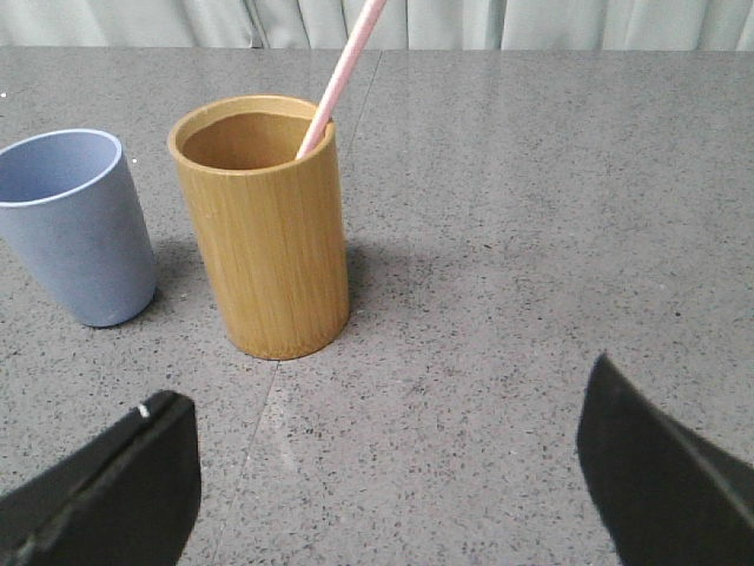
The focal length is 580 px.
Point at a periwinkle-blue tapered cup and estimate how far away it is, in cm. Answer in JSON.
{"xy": [74, 225], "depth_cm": 31.0}
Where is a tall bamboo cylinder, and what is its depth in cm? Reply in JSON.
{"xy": [269, 230], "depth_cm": 28.3}
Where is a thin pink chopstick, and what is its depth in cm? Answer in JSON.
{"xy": [343, 77], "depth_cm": 28.5}
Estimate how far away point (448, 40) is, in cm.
68.8
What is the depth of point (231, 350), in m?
0.35
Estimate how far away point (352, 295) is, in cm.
38.4
